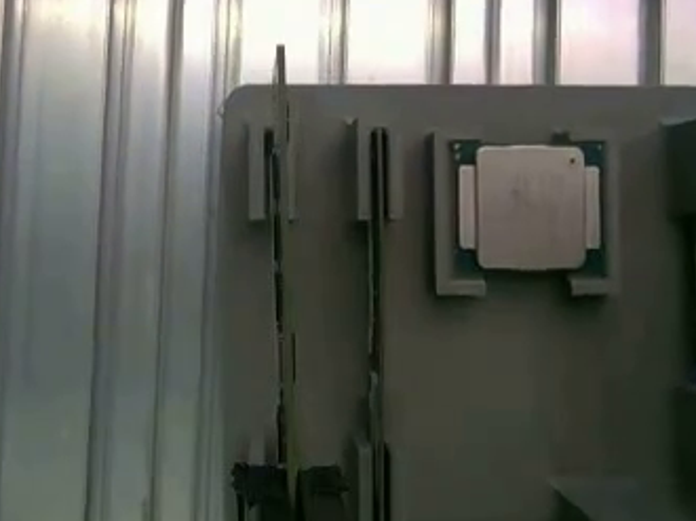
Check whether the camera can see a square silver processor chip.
Yes

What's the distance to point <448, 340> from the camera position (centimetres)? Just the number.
30.6

